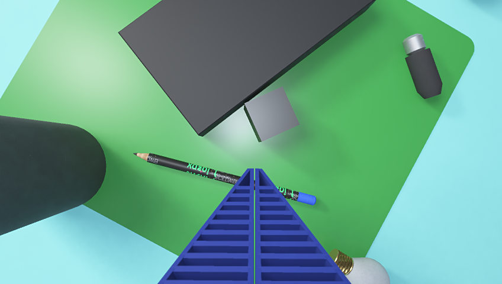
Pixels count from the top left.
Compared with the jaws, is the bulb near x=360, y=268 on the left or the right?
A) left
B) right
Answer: B
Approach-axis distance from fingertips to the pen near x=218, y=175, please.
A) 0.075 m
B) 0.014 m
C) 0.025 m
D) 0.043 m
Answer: D
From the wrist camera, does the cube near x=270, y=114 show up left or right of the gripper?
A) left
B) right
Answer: B
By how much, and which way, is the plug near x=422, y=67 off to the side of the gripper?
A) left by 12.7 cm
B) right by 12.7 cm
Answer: B
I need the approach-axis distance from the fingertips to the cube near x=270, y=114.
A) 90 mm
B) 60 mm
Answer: B
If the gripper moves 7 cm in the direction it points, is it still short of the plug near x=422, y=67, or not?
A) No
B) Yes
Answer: B
